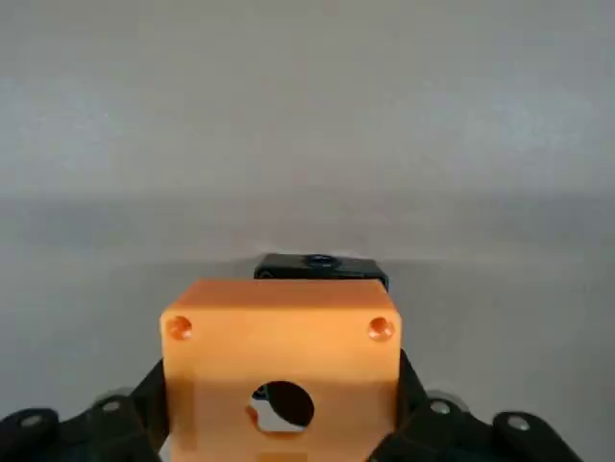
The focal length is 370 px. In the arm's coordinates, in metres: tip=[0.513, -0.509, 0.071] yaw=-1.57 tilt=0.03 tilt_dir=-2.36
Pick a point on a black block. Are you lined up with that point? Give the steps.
Black block: pixel (321, 266)
Where the gripper would land: (295, 301)
Error right in the image ≈ 0.015 m
Error up in the image ≈ 0.028 m
Image right, in the arm's axes = (cos(yaw), sin(yaw)) = (cos(-1.57), sin(-1.57)) = (0.001, -1.000)
Image up, in the arm's axes = (-sin(yaw), cos(yaw)) = (1.000, 0.001)
Move = error right · image right + error up · image up = 0.015 · (0.001, -1.000) + 0.028 · (1.000, 0.001) = (0.028, -0.015) m
Target = tip + move = (0.513, -0.509) + (0.028, -0.015) = (0.541, -0.524) m
Length of the move = √(0.028² + (-0.015)²) = 0.032 m
Lined up (within 0.02 m)? 0.032 ≥ 0.02, so no
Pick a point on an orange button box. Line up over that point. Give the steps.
Orange button box: pixel (282, 360)
Where the gripper would land: (295, 301)
Error right in the image ≈ -0.001 m
Error up in the image ≈ 0.017 m (measured parallel to the ground, though from here the point appears below the landing spot)
Image right, in the arm's axes = (cos(yaw), sin(yaw)) = (cos(-1.57), sin(-1.57)) = (0.001, -1.000)
Image up, in the arm's axes = (-sin(yaw), cos(yaw)) = (1.000, 0.001)
Move = error right · image right + error up · image up = -0.001 · (0.001, -1.000) + 0.017 · (1.000, 0.001) = (0.017, 0.001) m
Target = tip + move = (0.513, -0.509) + (0.017, 0.001) = (0.530, -0.508) m
Length of the move = √(0.017² + 0.001²) = 0.017 m
Lined up before moving (within 0.02 m)? 0.017 < 0.02, so yes
